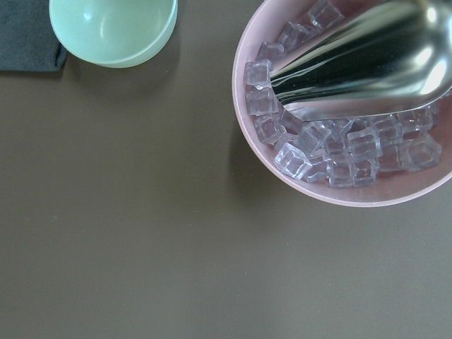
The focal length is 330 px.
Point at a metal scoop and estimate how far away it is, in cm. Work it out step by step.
Position in the image: (385, 63)
Edges: (359, 15), (367, 115)
Apparent size = √((367 - 359)² + (115 - 15)²) = 100 px
Real size ≈ 8.0 cm
Distance = focal length · real size / apparent size = 330 · 8.0 / 100 = 26.4 cm
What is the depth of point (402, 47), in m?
0.241
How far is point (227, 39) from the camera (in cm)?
37.1
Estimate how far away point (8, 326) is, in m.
0.372
